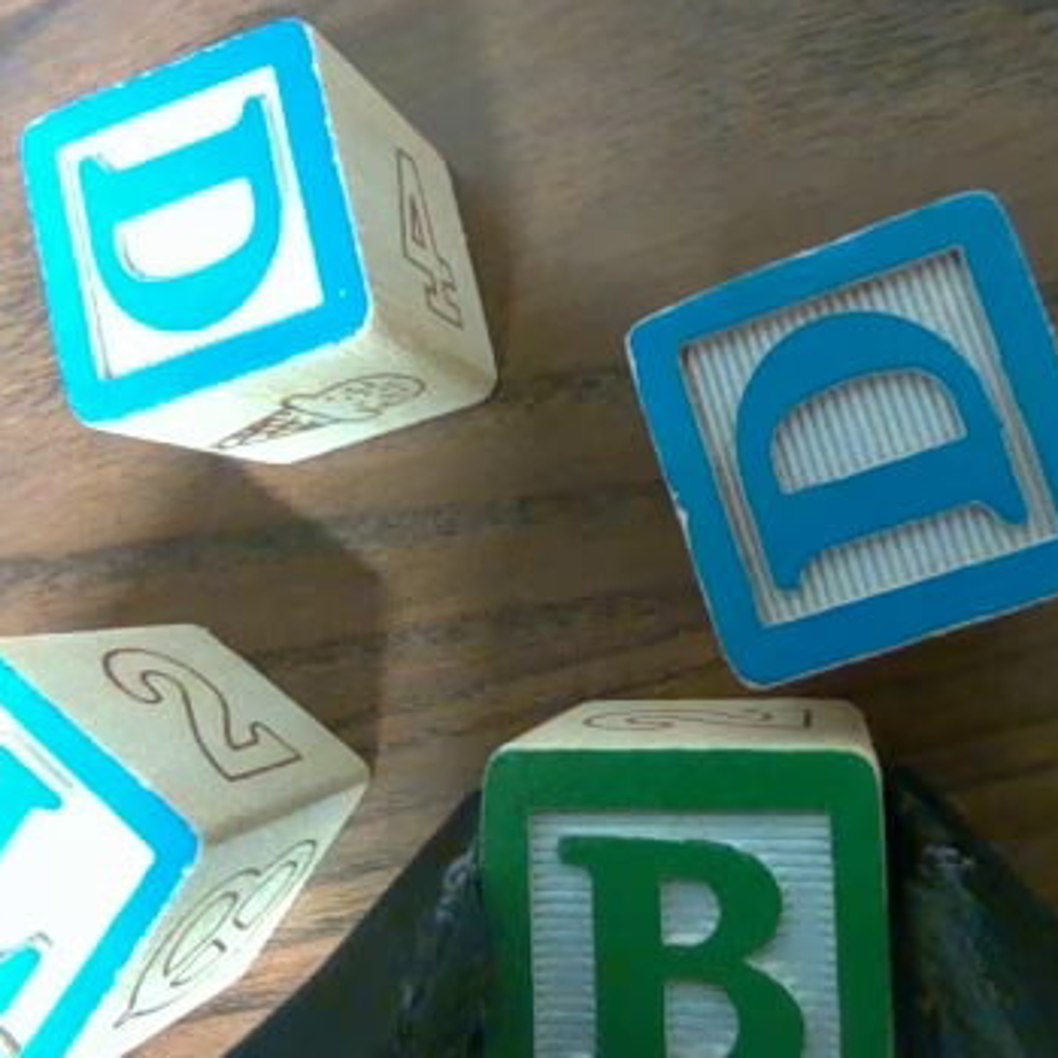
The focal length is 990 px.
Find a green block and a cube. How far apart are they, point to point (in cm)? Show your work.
Green block: pixel (683, 813), depth ≈ 7.4 cm
Cube: pixel (271, 334), depth ≈ 8.3 cm
Difference in the image plane ≈ 5.1 cm
Depth difference = 8.3 − 7.4 = 0.9 cm
Distance = √(difference in the image plane² + depth difference²) = √(5.1² + 0.9²) = 5.2 cm
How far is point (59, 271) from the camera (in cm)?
8.7
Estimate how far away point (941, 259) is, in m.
0.073
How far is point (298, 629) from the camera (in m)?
0.113
